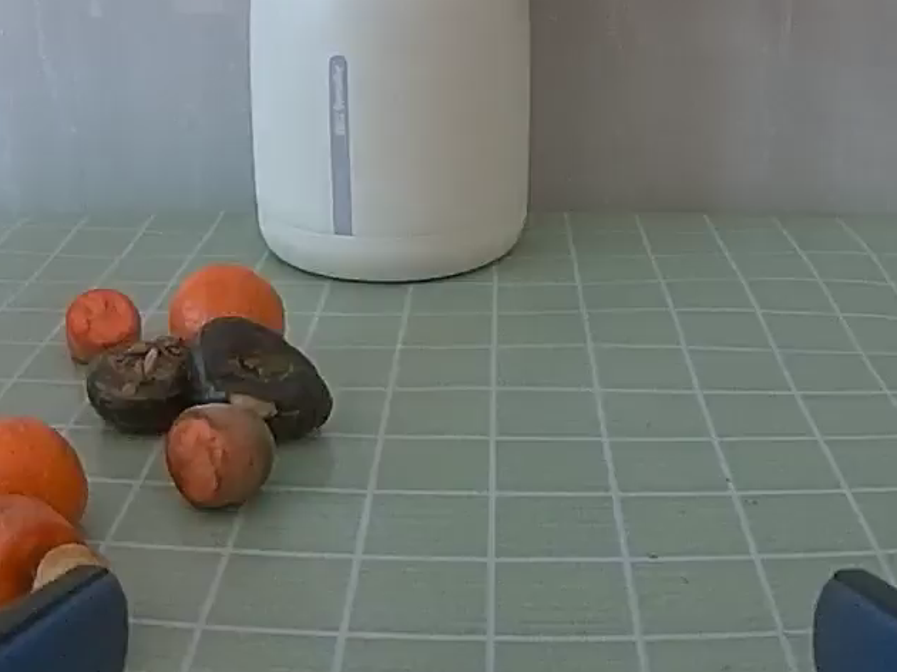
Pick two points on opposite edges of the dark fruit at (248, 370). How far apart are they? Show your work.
Real size ~ 5.1 cm
Edges: (194, 340), (329, 415)
Apparent size = sqrt((329 - 194)**2 + (415 - 340)**2) = 154 px
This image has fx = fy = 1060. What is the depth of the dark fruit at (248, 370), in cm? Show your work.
Depth = focal length * real size / apparent size = 1060 * 5.1 / 154 = 35.1 cm
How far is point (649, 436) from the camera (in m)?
0.349
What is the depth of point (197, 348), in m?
0.339
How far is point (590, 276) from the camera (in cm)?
47.6
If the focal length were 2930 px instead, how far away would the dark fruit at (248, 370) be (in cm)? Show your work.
Depth = focal length * real size / apparent size = 2930 * 5.1 / 154 = 97.0 cm
